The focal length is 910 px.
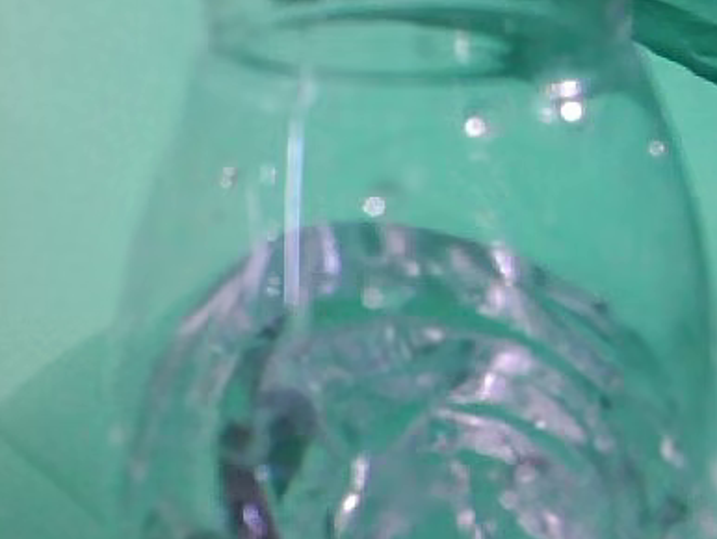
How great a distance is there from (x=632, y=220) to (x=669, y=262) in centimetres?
2.4

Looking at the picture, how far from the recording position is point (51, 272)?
0.995ft

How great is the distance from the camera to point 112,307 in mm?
295

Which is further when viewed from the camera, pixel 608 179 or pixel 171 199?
pixel 608 179

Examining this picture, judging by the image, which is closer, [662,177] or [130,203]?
[130,203]

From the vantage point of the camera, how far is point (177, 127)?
36.5cm

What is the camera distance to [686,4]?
18.57 inches

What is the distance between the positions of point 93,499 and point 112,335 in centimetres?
5.5

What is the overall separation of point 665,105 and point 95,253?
0.889ft

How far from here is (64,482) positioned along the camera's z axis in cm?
25.1

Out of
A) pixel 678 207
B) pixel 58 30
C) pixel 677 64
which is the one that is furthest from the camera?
pixel 677 64

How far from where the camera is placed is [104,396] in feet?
0.89

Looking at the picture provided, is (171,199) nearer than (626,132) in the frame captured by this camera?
Yes

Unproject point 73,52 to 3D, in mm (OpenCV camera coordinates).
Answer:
(-118, -90, 394)

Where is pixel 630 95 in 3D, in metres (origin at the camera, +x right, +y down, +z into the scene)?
(0.128, -0.082, 0.420)

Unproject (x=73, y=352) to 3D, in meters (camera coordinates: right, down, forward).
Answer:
(-0.084, 0.024, 0.282)

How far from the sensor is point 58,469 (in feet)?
0.83

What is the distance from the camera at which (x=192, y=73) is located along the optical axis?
0.39m

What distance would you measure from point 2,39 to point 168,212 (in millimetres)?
129

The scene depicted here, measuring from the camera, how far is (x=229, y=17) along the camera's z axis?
1.390 ft

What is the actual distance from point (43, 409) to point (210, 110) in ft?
0.49

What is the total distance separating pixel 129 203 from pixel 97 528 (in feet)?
0.41

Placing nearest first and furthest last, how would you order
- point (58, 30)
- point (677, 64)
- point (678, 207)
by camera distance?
point (678, 207) → point (58, 30) → point (677, 64)
